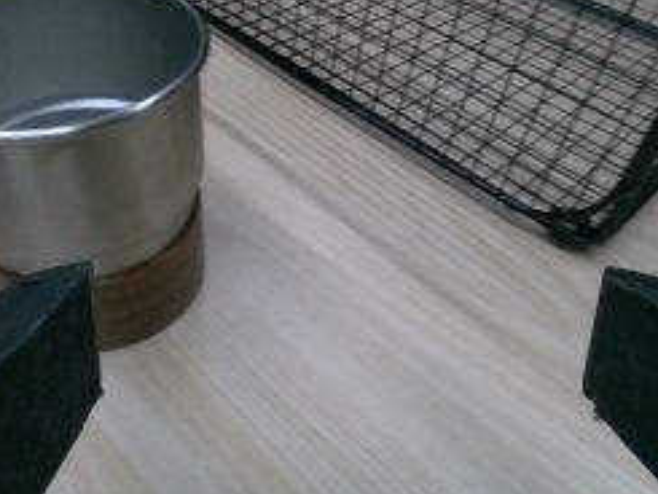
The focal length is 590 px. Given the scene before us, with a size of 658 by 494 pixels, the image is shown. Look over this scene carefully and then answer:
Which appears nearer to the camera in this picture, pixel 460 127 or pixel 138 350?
pixel 138 350

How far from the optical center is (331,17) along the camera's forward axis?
337mm

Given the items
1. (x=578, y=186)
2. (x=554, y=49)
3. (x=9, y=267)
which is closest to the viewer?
(x=9, y=267)

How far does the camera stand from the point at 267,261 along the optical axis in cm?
20.7

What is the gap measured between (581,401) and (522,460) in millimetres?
30

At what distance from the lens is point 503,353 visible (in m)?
0.19

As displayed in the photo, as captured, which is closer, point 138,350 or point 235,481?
point 235,481

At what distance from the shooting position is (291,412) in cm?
16.9

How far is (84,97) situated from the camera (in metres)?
0.19

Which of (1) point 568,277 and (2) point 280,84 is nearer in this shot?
(1) point 568,277

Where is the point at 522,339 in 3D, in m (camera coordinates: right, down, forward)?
(0.063, 0.031, 0.197)

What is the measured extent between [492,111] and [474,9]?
11.0cm

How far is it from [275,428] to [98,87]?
12.1 cm

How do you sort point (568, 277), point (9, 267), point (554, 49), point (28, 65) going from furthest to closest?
point (554, 49), point (568, 277), point (28, 65), point (9, 267)

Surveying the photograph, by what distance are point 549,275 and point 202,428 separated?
0.13 metres

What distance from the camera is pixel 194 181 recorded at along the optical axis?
0.523ft

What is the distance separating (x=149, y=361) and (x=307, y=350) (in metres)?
0.05

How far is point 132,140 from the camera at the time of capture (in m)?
0.12

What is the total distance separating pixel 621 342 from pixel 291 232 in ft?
0.47

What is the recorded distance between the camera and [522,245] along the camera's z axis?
22.8cm

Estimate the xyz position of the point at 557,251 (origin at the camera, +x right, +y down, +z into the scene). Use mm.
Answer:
(86, 2, 228)

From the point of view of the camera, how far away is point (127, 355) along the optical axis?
174 mm

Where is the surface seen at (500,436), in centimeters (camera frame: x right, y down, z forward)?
(4.9, 5.5, 17.2)
